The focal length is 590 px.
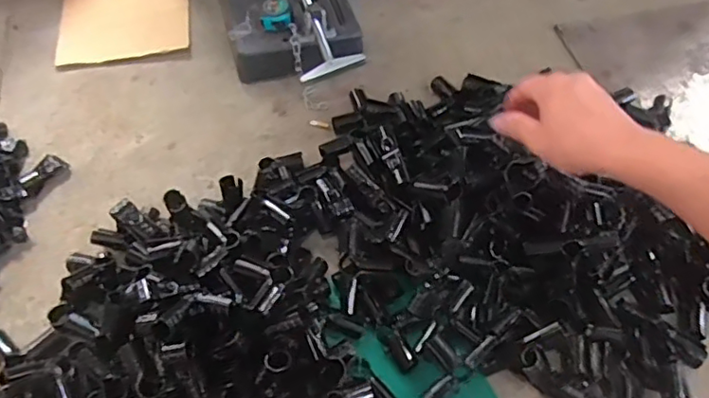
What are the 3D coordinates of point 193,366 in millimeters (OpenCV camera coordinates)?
(-198, 206, 730)

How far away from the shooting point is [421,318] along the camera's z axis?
85.2 cm

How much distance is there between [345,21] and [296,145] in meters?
0.29

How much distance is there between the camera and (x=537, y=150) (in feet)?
1.72

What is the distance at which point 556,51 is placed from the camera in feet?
3.90

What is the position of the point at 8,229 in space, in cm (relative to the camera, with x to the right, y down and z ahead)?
(-55.1, 4.9, 93.9)

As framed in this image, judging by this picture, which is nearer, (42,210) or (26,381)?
(26,381)

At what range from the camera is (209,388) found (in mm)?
737

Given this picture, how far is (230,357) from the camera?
74.5cm

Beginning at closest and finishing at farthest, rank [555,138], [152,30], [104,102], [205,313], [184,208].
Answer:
[555,138] < [205,313] < [184,208] < [104,102] < [152,30]

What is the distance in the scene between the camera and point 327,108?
1.10 meters

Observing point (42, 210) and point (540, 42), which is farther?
point (540, 42)

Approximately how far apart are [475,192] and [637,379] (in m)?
0.34

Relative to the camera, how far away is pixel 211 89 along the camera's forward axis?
3.775 ft

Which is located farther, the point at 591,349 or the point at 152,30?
the point at 152,30

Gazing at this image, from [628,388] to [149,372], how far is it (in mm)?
636

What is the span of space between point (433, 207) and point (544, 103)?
357 millimetres

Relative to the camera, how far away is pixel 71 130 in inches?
42.38

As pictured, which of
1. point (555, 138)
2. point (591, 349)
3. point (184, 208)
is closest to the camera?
point (555, 138)

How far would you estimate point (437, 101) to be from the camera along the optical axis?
111.8 cm

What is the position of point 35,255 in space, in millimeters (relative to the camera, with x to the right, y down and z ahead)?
(-505, 89, 935)

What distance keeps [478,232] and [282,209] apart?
292 millimetres

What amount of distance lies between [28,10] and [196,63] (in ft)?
1.39
